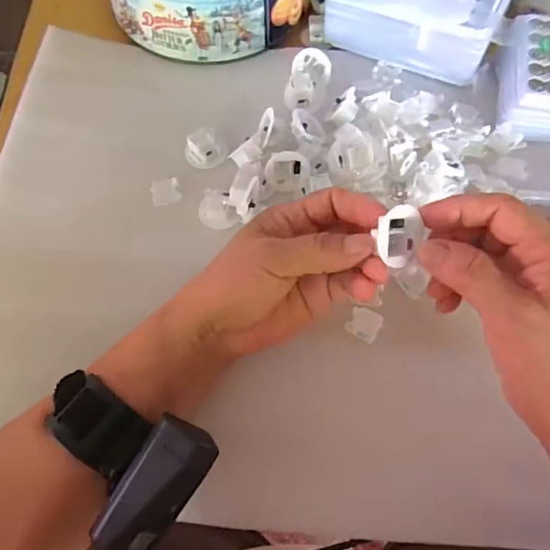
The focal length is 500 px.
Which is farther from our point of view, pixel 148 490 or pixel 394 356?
pixel 394 356

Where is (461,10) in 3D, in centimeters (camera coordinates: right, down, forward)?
(13.4, -19.0, 36.0)

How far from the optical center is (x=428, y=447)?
1.028 feet

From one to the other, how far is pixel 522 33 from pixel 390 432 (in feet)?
1.045

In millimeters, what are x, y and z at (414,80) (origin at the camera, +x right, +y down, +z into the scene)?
(116, -161, 414)

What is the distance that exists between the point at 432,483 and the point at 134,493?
17.9 cm

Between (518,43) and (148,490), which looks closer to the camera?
(148,490)

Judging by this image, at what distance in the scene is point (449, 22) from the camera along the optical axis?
365 mm

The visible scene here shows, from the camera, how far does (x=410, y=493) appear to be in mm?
310

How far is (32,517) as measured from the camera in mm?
259

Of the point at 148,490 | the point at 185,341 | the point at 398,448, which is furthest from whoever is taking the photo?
the point at 398,448

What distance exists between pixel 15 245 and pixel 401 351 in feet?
0.871

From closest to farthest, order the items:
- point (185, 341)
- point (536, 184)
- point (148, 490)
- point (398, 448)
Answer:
point (148, 490) → point (185, 341) → point (398, 448) → point (536, 184)

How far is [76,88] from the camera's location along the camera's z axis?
396 millimetres

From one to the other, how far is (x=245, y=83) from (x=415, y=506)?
353 millimetres

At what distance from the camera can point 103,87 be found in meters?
0.404

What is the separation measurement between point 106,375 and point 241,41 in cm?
29.6

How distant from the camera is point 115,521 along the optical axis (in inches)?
9.56

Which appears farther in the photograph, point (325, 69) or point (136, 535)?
point (325, 69)

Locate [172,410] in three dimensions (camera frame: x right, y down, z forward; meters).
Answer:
(-0.059, 0.079, 0.290)

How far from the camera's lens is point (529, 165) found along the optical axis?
0.376 meters

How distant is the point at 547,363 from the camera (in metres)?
0.226

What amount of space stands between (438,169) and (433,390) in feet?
0.521
